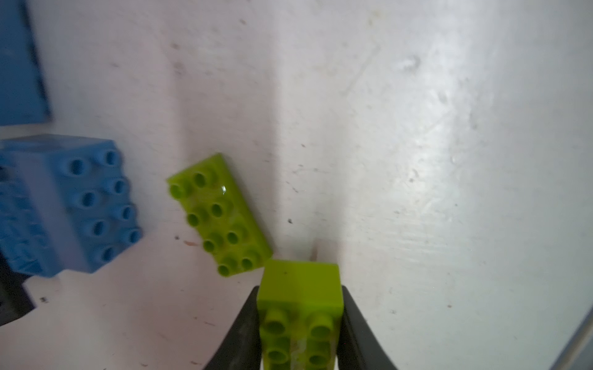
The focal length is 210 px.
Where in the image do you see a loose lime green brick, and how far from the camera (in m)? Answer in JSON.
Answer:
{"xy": [219, 214], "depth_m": 0.107}

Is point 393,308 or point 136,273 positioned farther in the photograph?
point 136,273

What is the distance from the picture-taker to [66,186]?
0.10 meters

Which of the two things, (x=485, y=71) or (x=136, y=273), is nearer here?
(x=485, y=71)

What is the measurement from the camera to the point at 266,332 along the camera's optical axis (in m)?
0.07

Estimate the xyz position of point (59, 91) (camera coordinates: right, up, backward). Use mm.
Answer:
(-132, 46, -115)

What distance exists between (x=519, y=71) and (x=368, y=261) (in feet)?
0.32

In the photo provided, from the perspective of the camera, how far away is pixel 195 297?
0.15 metres

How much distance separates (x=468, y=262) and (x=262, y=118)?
121 millimetres

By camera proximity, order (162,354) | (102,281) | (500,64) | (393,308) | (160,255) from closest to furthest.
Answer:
(500,64), (393,308), (160,255), (102,281), (162,354)

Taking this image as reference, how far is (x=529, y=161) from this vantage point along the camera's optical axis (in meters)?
0.08

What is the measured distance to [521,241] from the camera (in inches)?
3.73

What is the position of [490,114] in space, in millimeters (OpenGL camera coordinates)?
(75, 25, -81)

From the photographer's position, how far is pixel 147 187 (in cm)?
12.6

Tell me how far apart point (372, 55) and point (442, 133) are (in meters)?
0.04

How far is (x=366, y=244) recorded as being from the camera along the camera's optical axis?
0.362ft

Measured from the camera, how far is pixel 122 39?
0.10 m

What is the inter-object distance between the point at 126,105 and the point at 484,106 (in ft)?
0.55
